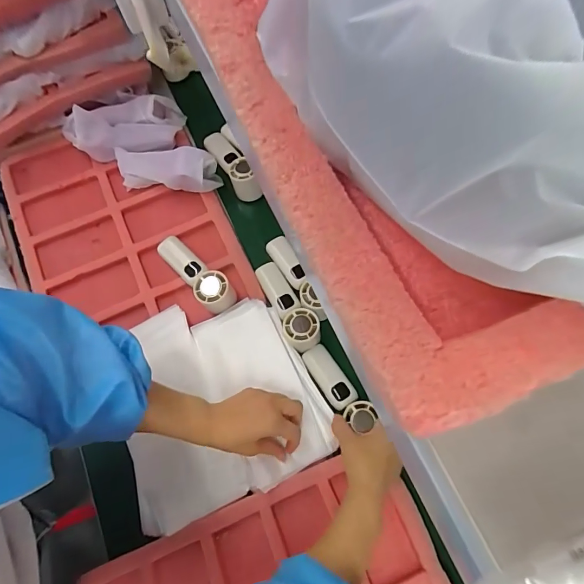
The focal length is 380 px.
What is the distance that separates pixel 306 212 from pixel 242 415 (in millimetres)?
387

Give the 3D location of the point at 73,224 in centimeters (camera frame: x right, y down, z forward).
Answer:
(-37.6, -11.6, 66.1)

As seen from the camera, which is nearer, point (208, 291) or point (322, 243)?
point (322, 243)

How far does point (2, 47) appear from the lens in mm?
581

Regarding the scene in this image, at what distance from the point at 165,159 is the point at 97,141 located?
0.427 feet

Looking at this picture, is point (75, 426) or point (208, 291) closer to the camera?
point (75, 426)

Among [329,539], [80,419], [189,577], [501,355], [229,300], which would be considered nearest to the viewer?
[501,355]

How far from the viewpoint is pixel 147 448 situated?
50.6 cm

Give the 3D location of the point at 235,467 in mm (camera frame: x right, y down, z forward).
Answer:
(-76, 236, 516)

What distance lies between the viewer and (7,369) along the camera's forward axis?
0.303 m

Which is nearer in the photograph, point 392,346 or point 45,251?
point 392,346

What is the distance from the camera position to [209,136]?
2.360 ft

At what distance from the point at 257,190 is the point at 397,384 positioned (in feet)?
1.953

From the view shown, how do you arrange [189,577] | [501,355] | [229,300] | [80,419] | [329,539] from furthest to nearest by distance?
[229,300], [189,577], [329,539], [80,419], [501,355]

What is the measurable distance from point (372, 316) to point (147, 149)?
672mm

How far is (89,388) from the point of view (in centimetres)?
34.7

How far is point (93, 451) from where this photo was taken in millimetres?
497

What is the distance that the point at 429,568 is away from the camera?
47.0cm

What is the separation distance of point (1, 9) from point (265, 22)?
67.0 centimetres

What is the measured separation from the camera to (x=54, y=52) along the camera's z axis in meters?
0.616

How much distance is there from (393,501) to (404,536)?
0.040 meters

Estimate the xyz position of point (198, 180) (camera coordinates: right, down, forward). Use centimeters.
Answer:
(-15.6, -18.6, 63.7)

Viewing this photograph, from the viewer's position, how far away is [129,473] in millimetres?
510
